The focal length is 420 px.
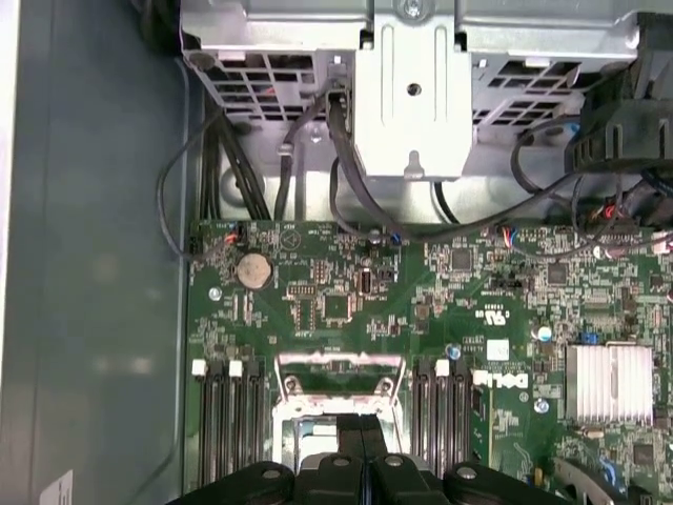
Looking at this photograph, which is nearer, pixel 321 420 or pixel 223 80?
pixel 223 80

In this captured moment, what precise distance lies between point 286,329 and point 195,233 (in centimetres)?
7.8

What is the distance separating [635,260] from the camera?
249 millimetres

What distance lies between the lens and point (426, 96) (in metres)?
0.17

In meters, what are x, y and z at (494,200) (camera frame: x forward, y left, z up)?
(0.264, -0.102, 0.036)

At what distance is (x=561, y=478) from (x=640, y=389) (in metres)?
0.07

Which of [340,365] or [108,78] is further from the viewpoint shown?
[340,365]

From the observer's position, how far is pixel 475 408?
23.0 cm

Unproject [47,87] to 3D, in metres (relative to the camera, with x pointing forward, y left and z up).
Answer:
(0.130, 0.090, 0.053)

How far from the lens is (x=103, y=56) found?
0.527ft

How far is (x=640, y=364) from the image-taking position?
23.9cm

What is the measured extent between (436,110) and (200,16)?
0.10 m

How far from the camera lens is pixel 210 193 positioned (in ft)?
0.86

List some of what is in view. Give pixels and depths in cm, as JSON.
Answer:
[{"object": "ribbed silver heat sink", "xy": [610, 383], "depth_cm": 23.8}, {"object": "round silver coin battery", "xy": [252, 270], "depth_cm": 24.2}, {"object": "motherboard", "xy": [421, 295], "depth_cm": 24.8}, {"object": "pale sheet-metal drive cage", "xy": [411, 95], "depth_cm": 17.3}]

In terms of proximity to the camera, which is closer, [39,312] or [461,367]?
[39,312]

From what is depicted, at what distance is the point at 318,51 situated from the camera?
0.573 feet

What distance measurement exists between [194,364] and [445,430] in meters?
0.15

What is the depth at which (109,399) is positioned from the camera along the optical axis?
0.17m
